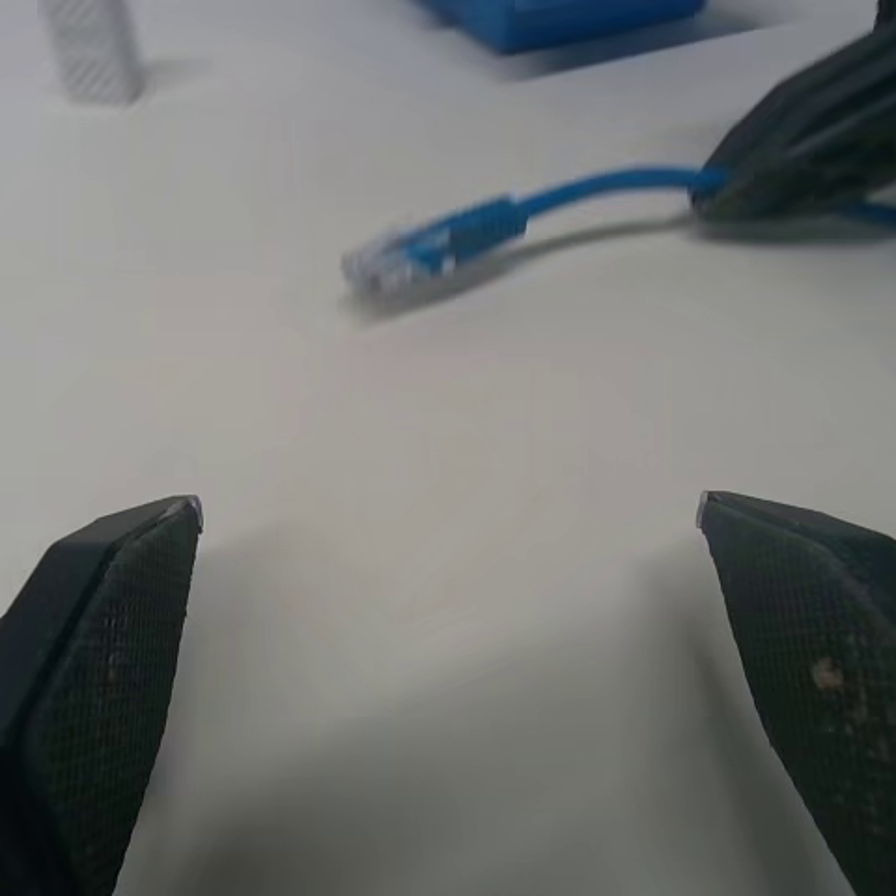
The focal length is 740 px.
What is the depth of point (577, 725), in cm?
10.2
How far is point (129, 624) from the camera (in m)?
0.07
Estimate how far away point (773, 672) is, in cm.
8.2
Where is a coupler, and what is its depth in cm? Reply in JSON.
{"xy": [94, 47], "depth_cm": 22.6}
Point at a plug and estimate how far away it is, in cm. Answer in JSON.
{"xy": [407, 260], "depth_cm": 15.6}
